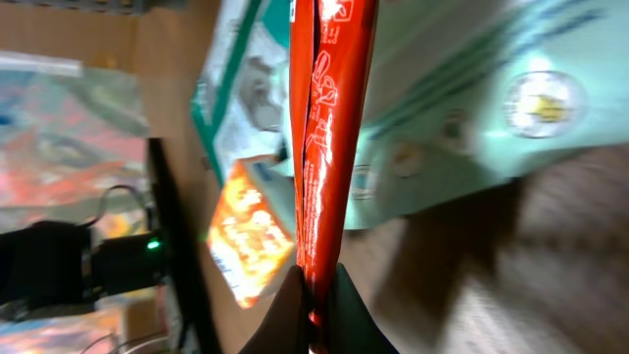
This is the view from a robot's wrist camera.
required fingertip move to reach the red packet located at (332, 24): Right: 0.2in, then up: 2.8in, then back: 0.1in.
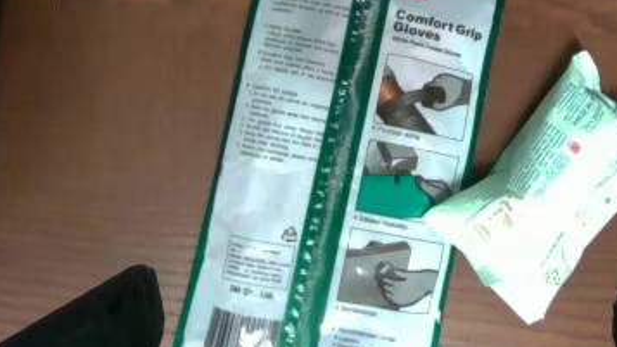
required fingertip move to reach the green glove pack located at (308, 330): Left: 1.5in, then down: 6.1in, then forward: 5.2in.
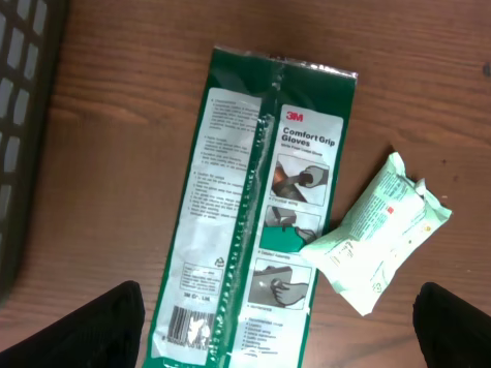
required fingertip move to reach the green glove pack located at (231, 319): Left: 1.5in, then down: 6.1in, then forward: 5.2in.
